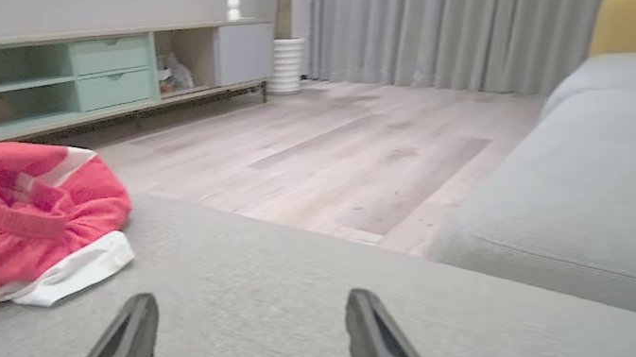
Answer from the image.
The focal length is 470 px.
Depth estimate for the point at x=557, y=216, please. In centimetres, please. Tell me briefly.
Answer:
Depth: 55.8 centimetres.
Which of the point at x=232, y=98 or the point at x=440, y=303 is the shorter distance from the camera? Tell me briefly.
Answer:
The point at x=440, y=303.
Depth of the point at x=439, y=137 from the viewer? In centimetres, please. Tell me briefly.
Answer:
It's roughly 234.5 centimetres from the lens.
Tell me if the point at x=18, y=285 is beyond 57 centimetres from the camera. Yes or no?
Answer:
no
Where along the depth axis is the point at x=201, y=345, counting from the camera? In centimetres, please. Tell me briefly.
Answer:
Its depth is about 26.5 centimetres.
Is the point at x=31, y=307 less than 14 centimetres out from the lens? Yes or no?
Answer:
no
